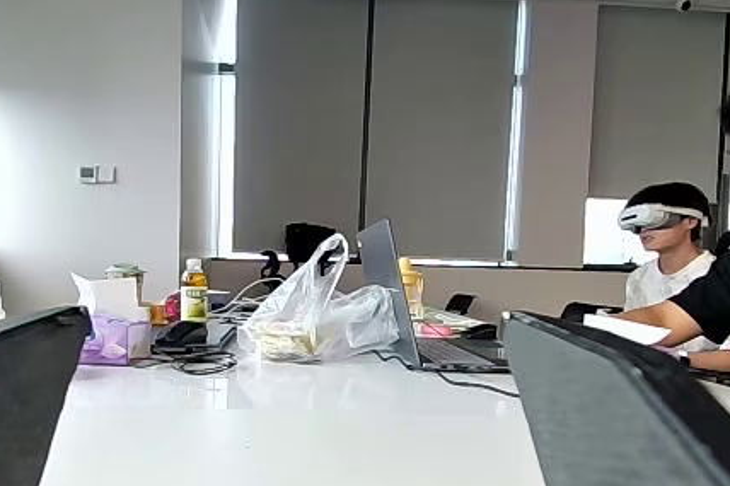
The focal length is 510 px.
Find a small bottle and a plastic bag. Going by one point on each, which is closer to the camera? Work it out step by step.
Small bottle: pixel (195, 282), depth: about 109.2 cm
Plastic bag: pixel (301, 324), depth: about 86.0 cm
Depths: 86.0 < 109.2
Closer to the camera: plastic bag
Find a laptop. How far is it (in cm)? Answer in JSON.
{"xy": [471, 357], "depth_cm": 86.7}
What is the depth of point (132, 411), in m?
0.52
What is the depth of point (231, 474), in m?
0.37
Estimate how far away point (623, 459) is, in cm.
6.2
